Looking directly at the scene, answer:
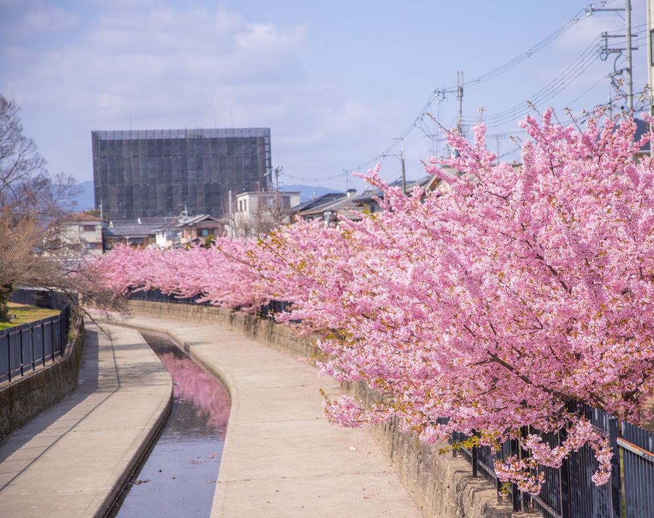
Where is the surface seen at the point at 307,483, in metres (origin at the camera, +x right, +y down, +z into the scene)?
(-0.29, 3.38, 11.63)

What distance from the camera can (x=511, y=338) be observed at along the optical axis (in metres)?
6.36

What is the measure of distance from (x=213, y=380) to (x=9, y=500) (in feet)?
46.0

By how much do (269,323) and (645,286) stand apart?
25734mm

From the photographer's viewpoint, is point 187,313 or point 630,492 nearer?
point 630,492

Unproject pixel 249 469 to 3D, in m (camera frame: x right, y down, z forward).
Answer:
(-1.25, 3.38, 12.46)

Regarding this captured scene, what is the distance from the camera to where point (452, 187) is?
8953 mm

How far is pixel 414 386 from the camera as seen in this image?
7.84 m

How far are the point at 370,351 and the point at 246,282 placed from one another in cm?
2566

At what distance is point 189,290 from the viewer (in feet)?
159

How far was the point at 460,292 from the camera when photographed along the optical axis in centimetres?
639

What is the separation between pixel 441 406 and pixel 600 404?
1374 mm

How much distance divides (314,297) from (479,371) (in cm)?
523

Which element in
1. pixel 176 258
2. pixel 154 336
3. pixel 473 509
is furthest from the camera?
pixel 176 258

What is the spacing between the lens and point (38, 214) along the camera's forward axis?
34.5 metres

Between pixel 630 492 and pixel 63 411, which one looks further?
pixel 63 411

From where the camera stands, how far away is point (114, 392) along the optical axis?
21.0 m

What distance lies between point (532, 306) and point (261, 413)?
37.6ft

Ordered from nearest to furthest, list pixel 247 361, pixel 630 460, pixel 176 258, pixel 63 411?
pixel 630 460 → pixel 63 411 → pixel 247 361 → pixel 176 258

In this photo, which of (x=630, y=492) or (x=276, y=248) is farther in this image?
(x=276, y=248)

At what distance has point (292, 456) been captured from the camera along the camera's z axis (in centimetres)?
1317

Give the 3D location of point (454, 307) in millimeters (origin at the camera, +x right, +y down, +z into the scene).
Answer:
(1050, 395, 6355)

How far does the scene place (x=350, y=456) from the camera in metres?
13.1
